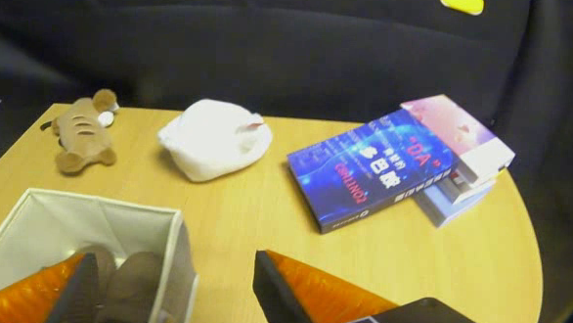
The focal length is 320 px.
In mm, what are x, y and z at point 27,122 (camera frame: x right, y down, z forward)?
(-791, -126, 753)

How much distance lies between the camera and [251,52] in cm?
68.4

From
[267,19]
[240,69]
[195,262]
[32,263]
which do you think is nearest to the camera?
[32,263]

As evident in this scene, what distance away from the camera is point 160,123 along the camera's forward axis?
67.4 cm

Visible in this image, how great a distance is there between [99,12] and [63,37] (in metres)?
0.14

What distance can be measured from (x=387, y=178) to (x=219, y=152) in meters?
0.28

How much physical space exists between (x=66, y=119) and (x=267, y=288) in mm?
630

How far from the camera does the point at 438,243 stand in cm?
49.6

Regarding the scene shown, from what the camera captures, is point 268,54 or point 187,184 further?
point 268,54

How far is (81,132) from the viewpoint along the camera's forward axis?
52.4 cm

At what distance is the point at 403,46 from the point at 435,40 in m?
0.10

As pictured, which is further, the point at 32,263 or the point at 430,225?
the point at 430,225

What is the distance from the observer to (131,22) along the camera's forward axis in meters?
0.59

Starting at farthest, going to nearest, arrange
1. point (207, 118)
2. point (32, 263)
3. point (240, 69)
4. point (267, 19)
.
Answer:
point (240, 69) → point (267, 19) → point (207, 118) → point (32, 263)

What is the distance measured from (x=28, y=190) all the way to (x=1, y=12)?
0.69 meters

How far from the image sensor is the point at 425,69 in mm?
761

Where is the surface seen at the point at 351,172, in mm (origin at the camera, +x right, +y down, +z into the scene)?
(110, 23, 532)

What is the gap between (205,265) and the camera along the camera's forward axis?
1.411 ft

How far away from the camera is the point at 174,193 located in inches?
20.71

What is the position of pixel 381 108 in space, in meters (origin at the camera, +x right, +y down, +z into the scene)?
(0.262, -0.151, 0.826)

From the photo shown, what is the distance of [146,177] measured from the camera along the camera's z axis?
1.787ft

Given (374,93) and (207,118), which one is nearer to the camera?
(207,118)

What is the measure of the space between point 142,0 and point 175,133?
0.37 meters
